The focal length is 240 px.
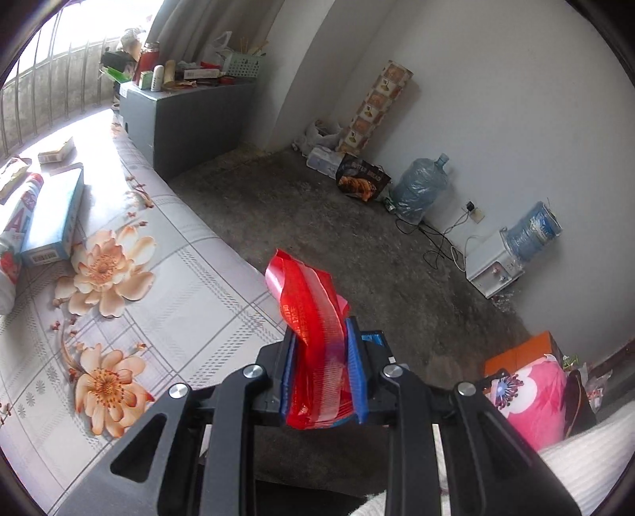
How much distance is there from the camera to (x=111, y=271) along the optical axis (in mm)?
179

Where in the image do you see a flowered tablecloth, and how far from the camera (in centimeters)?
(167, 302), 19.3 centimeters

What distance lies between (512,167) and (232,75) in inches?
67.58

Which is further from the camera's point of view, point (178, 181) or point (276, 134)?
point (276, 134)

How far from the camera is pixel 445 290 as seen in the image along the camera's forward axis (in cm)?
130.3

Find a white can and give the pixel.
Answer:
(18,222)

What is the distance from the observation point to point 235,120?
103.4 cm

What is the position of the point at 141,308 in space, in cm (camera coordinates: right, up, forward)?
(-16.2, -3.6, 17.9)

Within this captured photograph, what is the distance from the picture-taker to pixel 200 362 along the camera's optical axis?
181mm

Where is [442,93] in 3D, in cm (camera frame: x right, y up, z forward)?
(77.4, 110.0, 110.2)

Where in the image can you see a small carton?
(56, 153)

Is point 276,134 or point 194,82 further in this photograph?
point 276,134

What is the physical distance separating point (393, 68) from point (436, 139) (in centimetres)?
55.4

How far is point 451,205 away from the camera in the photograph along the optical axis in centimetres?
150.7

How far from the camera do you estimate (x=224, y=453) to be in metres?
0.043

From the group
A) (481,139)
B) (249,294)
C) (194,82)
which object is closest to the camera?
(249,294)

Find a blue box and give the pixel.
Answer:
(54, 216)

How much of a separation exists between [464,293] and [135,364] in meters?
1.650

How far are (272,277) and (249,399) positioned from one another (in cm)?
6.2

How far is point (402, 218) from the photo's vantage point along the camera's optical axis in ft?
4.995

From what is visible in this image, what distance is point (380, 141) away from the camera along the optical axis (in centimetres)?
150.1

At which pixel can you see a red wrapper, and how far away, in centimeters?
(314, 318), 10.4 centimeters
